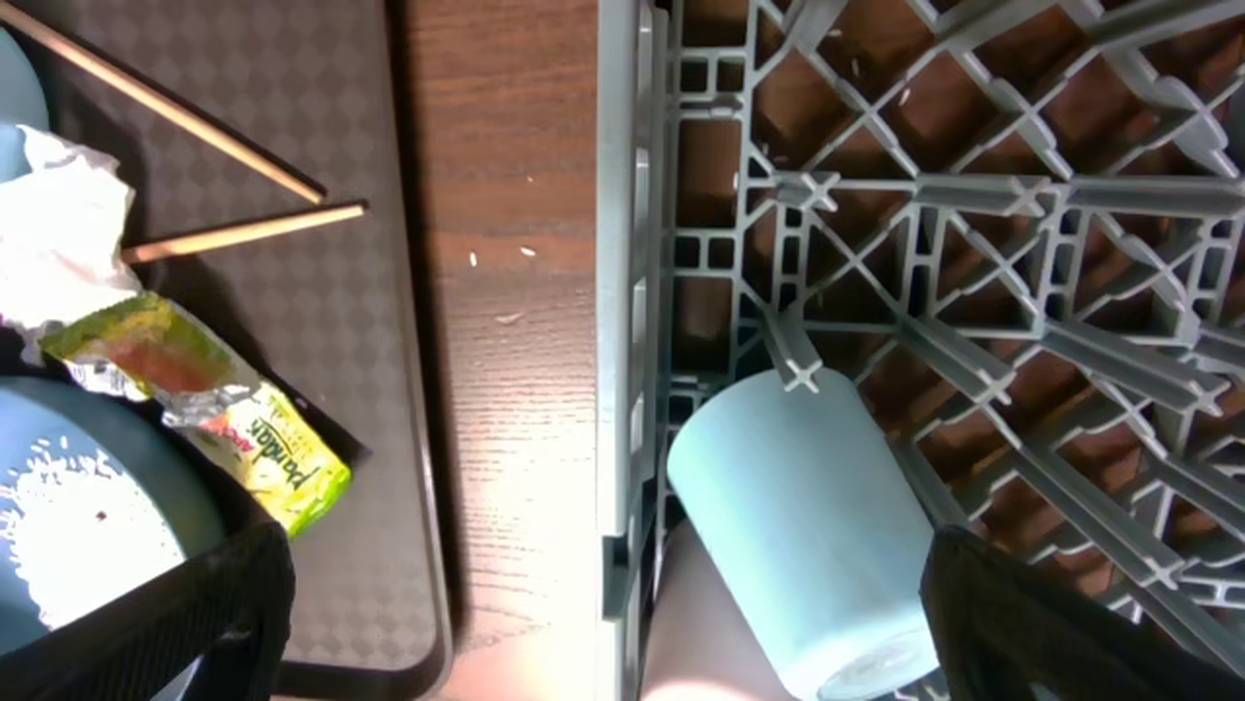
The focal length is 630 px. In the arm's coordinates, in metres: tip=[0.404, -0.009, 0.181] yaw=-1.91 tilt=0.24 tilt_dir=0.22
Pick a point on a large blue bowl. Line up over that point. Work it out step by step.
Large blue bowl: pixel (49, 407)
Spot straight below the gripper: (672, 345)
Gap right in the picture ≈ -0.304 m
Gap up in the picture ≈ -0.044 m
Picture right, in the arm's axes = (cos(yaw), sin(yaw)) = (cos(-1.91), sin(-1.91)) = (-0.333, -0.943)
Picture up, in the arm's axes = (-sin(yaw), cos(yaw)) = (0.943, -0.333)
Move = gap right · picture right + gap up · picture up = -0.304 · (-0.333, -0.943) + (-0.044) · (0.943, -0.333) = (0.060, 0.301) m
Target = tip + move = (0.404, -0.009) + (0.060, 0.301) = (0.464, 0.292) m
Length of the move = √(0.060² + 0.301²) = 0.307 m
Already lined up (within 0.02 m)? 0.307 ≥ 0.02, so no
